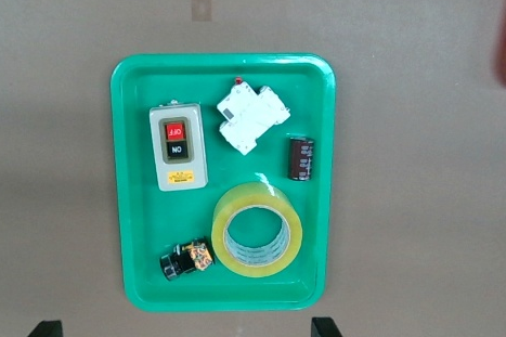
Aligning the TCP with the tape near [251, 261] requires a shift to the right.
The lateral shift required before the jaws line up with the green tray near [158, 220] is 7 cm left.
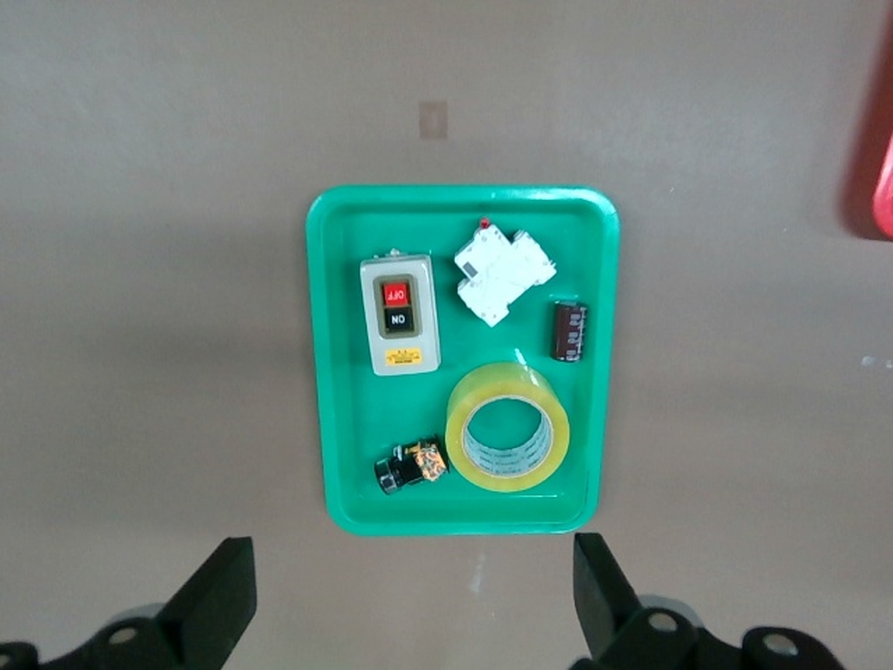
Aligning the TCP with the green tray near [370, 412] requires a shift to the left.
The lateral shift required before the jaws line up with the tape near [507, 471] is 6 cm right.
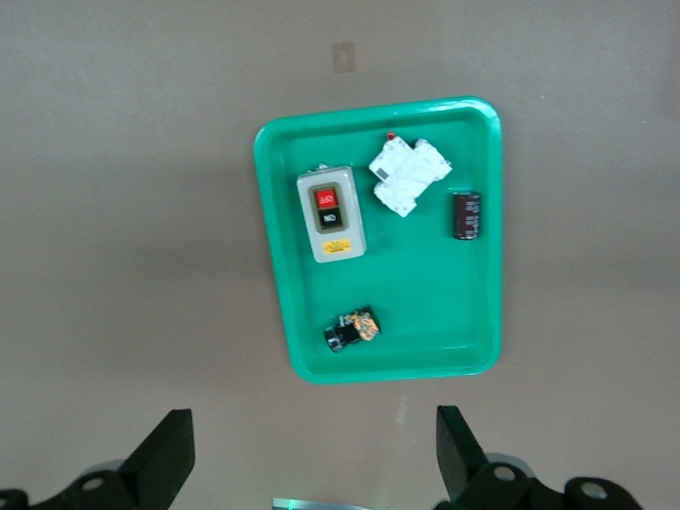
Aligning the TCP with the green tray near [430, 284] requires a shift to the right.
